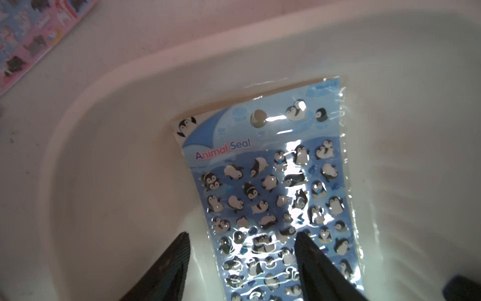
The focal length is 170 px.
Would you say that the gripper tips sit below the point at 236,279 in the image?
no
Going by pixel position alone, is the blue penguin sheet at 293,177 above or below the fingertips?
above
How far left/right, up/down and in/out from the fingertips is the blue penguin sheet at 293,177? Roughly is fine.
4 centimetres right, 2 centimetres up, 3 centimetres forward
